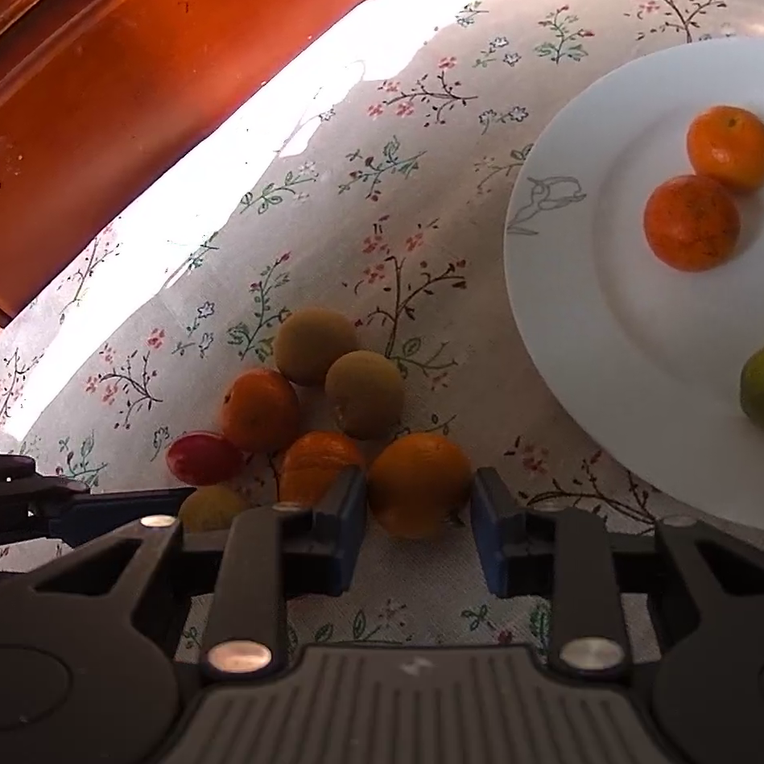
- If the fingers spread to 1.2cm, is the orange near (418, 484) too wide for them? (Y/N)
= Y
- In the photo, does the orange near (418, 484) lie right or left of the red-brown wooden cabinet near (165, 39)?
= right
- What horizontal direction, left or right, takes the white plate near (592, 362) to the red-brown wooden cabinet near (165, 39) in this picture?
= left
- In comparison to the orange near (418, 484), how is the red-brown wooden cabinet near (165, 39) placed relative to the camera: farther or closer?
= farther
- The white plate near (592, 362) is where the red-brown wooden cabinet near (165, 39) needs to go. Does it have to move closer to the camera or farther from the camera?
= closer
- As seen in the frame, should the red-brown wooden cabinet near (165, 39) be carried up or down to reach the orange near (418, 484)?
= down
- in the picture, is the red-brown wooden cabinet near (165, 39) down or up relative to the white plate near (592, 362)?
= up
